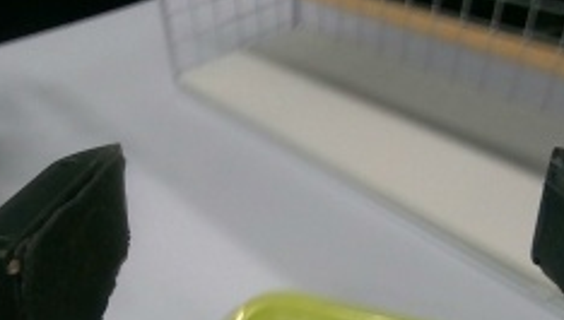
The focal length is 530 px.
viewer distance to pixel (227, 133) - 41.6 cm
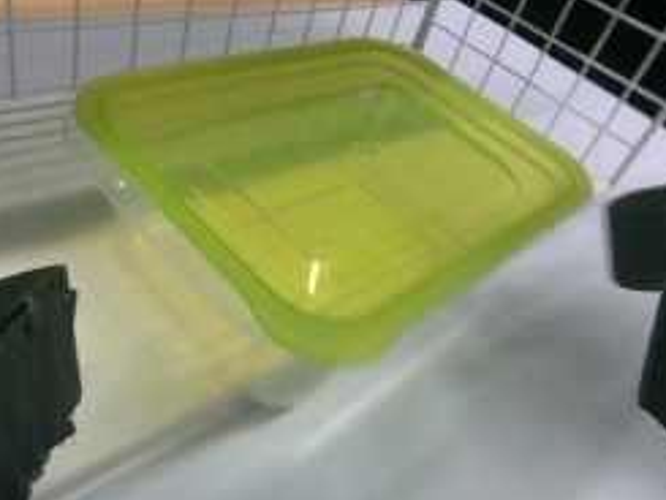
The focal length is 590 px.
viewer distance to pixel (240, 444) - 16.8 cm
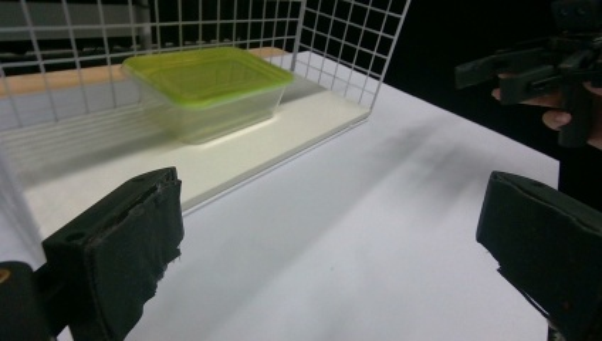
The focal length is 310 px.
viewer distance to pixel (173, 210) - 7.9 cm
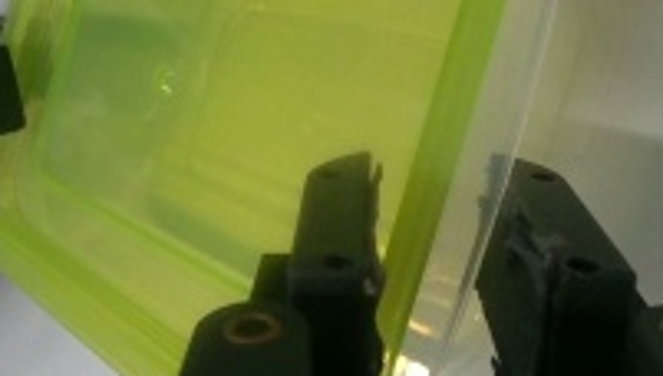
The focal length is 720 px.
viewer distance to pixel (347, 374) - 7.4 cm
